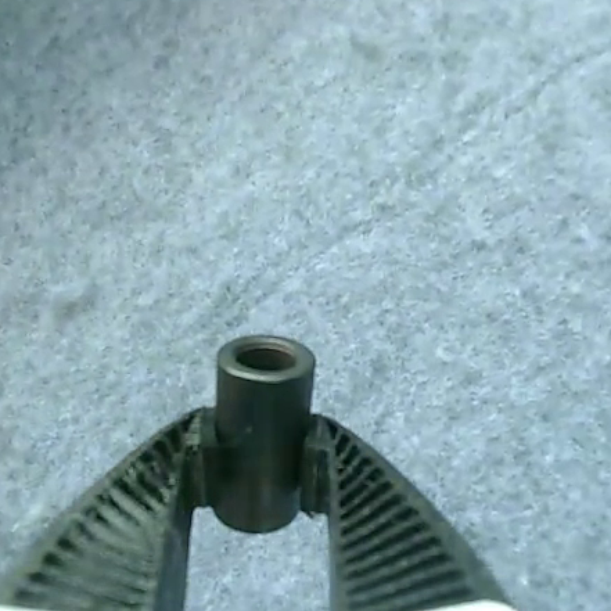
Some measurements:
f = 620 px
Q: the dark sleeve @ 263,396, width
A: 0.016 m
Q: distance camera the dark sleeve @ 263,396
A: 0.110 m
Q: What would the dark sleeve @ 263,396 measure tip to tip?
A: 0.038 m
